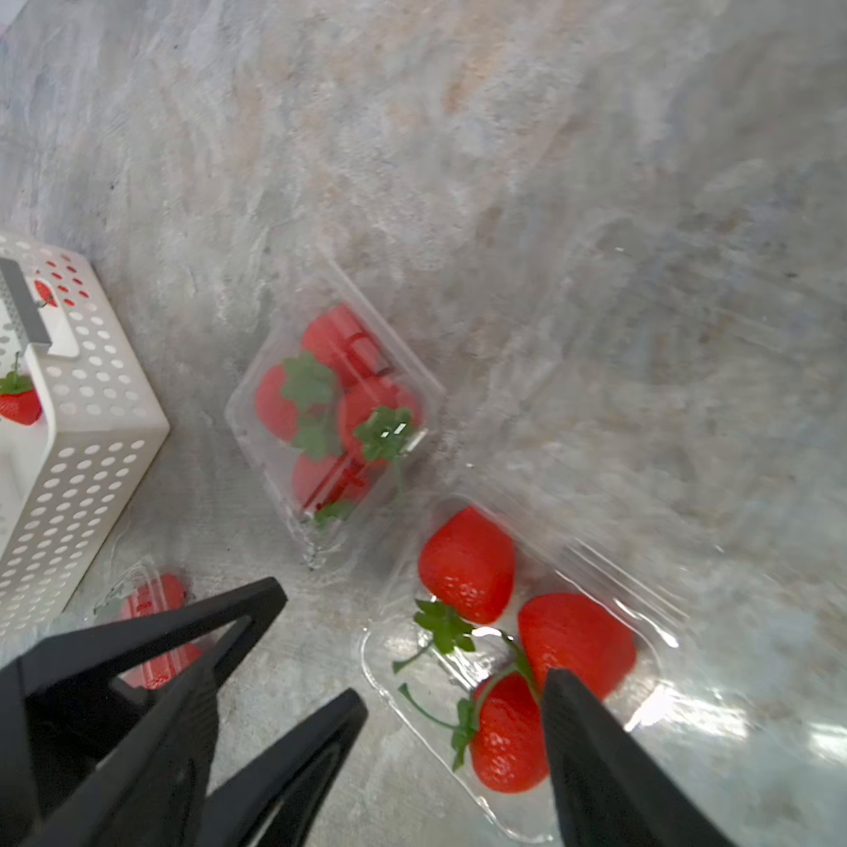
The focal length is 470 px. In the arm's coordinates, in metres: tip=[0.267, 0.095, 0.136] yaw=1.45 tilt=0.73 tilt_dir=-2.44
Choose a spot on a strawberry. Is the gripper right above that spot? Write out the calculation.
Strawberry: at (574, 637)
Going straight down, the gripper lands at: (556, 553)
Error right in the image ≈ 0.014 m
Error up in the image ≈ -0.019 m
Image right, in the arm's axes = (cos(yaw), sin(yaw)) = (cos(1.45), sin(1.45)) = (0.121, 0.993)
Image up, in the arm's axes = (-sin(yaw), cos(yaw)) = (-0.993, 0.121)
Move = error right × image right + error up × image up = 0.014 × (0.121, 0.993) + (-0.019) × (-0.993, 0.121) = (0.021, 0.012) m
New position = tip + move = (0.267, 0.095) + (0.021, 0.012) = (0.288, 0.107) m
Distance to move = √(0.021² + 0.012²) = 0.024 m
Lined up (within 0.02 m)? 0.024 ≥ 0.02, so no
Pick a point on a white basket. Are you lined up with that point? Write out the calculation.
White basket: at (38, 483)
Going straight down, the gripper lands at: (556, 553)
Error right in the image ≈ -0.300 m
Error up in the image ≈ 0.016 m
Image right, in the arm's axes = (cos(yaw), sin(yaw)) = (cos(1.45), sin(1.45)) = (0.121, 0.993)
Image up, in the arm's axes = (-sin(yaw), cos(yaw)) = (-0.993, 0.121)
Move = error right × image right + error up × image up = -0.300 × (0.121, 0.993) + 0.016 × (-0.993, 0.121) = (-0.052, -0.296) m
New position = tip + move = (0.267, 0.095) + (-0.052, -0.296) = (0.215, -0.201) m
Distance to move = √((-0.052)² + (-0.296)²) = 0.301 m
Lined up (within 0.02 m)? 0.301 ≥ 0.02, so no
